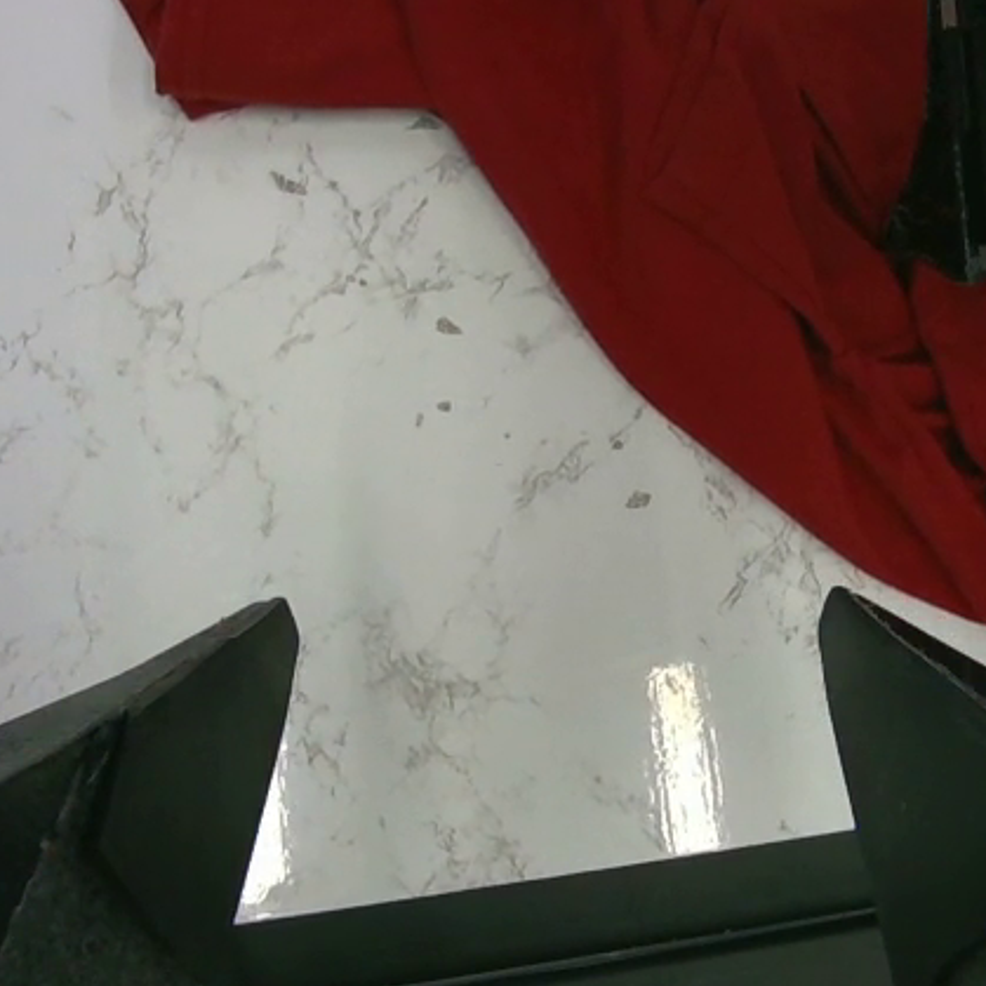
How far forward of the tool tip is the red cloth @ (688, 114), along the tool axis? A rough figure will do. 0.27 m forward.
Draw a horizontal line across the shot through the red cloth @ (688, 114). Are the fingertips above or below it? The fingertips appear below the red cloth @ (688, 114) in the shot.
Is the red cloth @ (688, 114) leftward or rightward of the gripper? Right, that's it.
